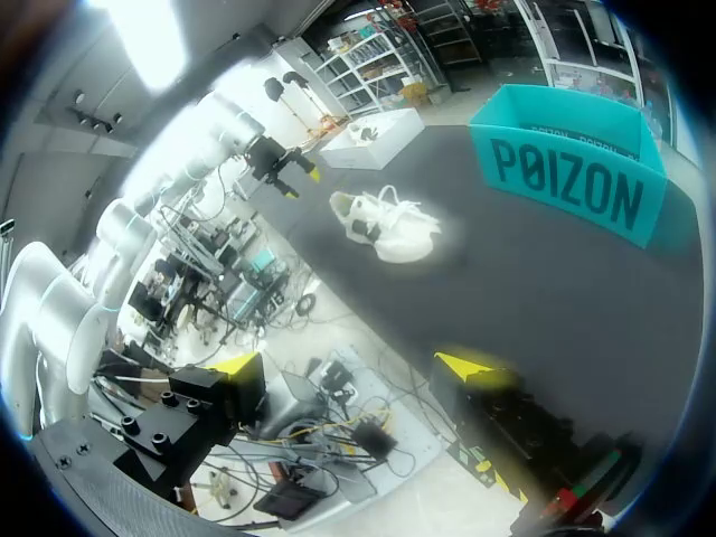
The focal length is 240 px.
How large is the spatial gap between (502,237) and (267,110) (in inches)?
201.04

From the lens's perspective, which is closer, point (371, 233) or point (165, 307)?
point (371, 233)

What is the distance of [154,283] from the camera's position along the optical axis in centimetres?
379.0

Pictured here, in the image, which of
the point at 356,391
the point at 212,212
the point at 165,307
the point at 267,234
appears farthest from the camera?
the point at 212,212

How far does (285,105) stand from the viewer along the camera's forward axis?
12.948 feet

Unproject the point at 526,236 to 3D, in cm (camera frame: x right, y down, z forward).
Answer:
(31.4, -6.2, 33.5)

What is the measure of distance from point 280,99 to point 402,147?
4693 millimetres

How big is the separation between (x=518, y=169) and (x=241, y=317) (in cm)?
231.1

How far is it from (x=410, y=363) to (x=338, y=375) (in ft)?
2.832

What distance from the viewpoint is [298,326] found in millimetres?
1730

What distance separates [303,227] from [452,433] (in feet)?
3.433

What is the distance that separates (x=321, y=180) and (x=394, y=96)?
267.7 centimetres

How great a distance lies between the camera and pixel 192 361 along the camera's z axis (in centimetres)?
254.0

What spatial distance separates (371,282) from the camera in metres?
0.495

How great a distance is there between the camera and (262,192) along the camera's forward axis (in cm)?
158.2

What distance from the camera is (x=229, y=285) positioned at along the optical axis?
2.027 m

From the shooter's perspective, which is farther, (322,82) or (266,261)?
(322,82)

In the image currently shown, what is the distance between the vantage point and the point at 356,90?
12.401 feet

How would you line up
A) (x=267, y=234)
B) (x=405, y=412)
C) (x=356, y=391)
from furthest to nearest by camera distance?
(x=267, y=234) > (x=356, y=391) > (x=405, y=412)

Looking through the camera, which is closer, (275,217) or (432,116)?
(275,217)

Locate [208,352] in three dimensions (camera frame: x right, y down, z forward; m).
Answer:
(-1.740, 1.001, 2.388)

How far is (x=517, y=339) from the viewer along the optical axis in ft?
0.876

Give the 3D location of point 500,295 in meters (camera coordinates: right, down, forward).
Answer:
(0.236, 0.039, 0.318)
